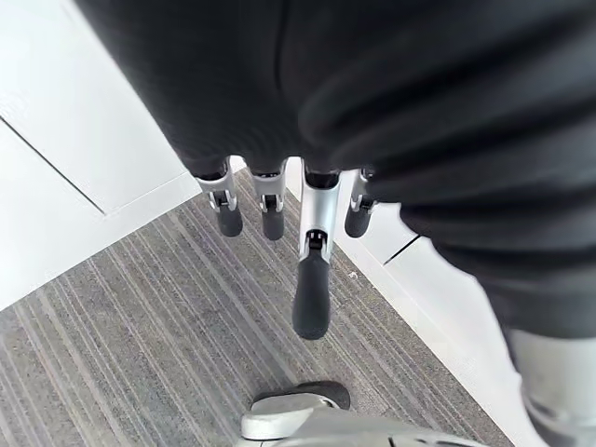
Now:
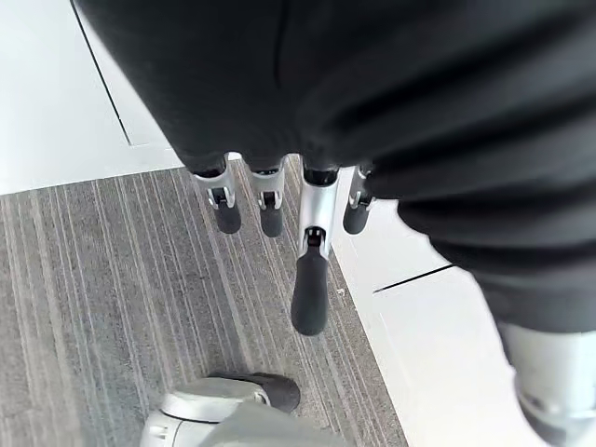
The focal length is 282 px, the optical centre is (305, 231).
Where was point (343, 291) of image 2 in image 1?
[354, 273]
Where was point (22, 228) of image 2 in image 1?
[41, 327]
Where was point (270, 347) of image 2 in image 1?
[305, 353]
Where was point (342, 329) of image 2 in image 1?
[367, 310]
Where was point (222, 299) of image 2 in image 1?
[243, 324]
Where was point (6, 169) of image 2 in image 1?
[4, 281]
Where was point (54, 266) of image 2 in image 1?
[81, 351]
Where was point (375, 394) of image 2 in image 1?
[423, 361]
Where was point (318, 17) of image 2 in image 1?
on the gripper
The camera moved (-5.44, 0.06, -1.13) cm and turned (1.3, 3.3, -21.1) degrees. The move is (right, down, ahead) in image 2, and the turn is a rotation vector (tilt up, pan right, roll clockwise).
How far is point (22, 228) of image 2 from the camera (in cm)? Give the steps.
Match in image 1: (41, 327)
Lens distortion: small
With the camera's turn undone = (41, 327) rotated by (-1.3, -3.3, 21.1) degrees = (-12, 229)
Shift in x = -12 - 22 = -34 px
Pixels from centre = -12 - 305 = -317 px
Depth = (focal length * move right - pixels from centre * move ahead) / shift = (282 * (-5.44) - (-317) * (-1.13)) / (-34) = (-1534.08 - 358.21) / (-34) = -1892.29 / (-34) = 55.7 cm
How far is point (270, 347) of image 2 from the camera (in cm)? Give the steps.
Match in image 1: (305, 353)
Lens distortion: small
With the camera's turn undone = (305, 353) rotated by (-1.3, -3.3, 21.1) degrees = (243, 350)
Shift in x = 243 - 270 = -27 px
Pixels from centre = 243 - 305 = -62 px
Depth = (focal length * move right - pixels from centre * move ahead) / shift = (282 * (-5.44) - (-62) * (-1.13)) / (-27) = (-1534.08 - 70.06) / (-27) = -1604.14 / (-27) = 59.4 cm
